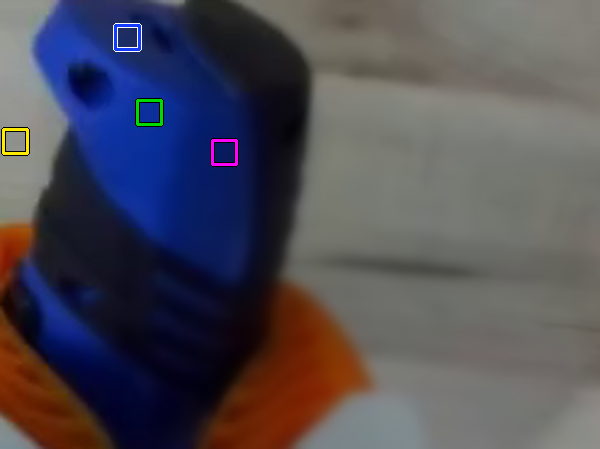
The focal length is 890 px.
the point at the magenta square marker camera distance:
16.2 cm.
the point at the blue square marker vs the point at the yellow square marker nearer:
The point at the blue square marker.
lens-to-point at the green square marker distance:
16.1 cm.
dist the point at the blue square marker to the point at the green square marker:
1.6 cm.
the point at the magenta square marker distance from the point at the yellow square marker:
13.8 cm.
